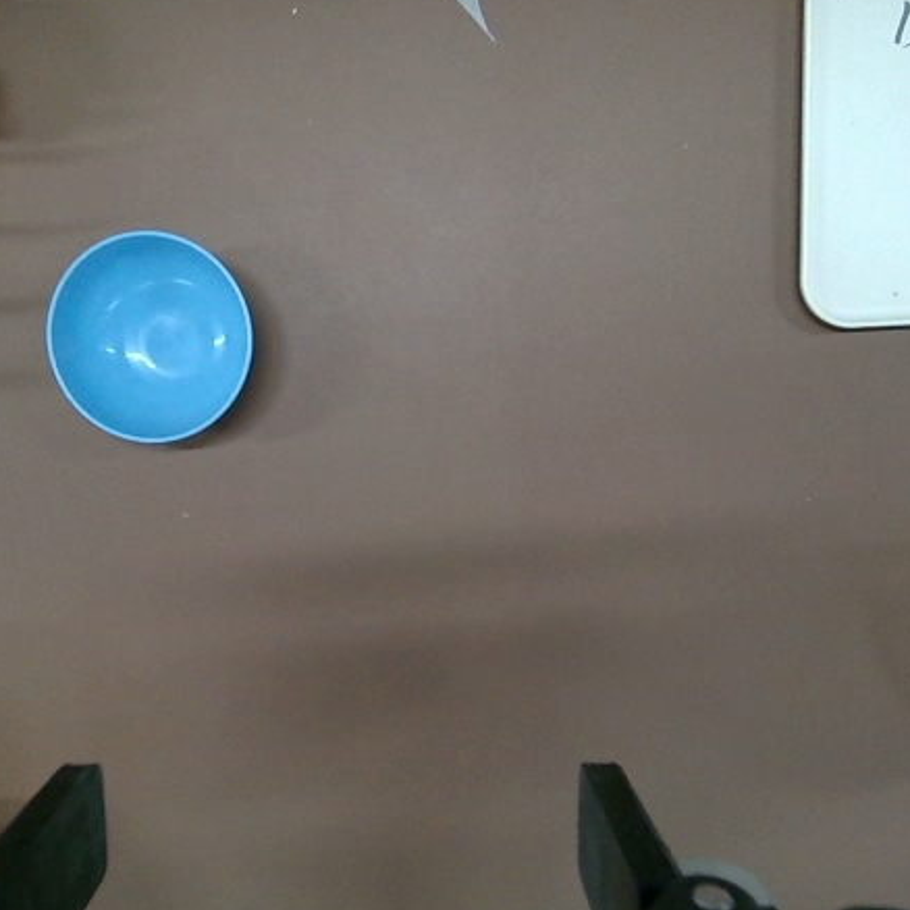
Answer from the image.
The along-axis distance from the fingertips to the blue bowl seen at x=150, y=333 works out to 40.0 cm.
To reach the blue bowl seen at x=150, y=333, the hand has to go left.
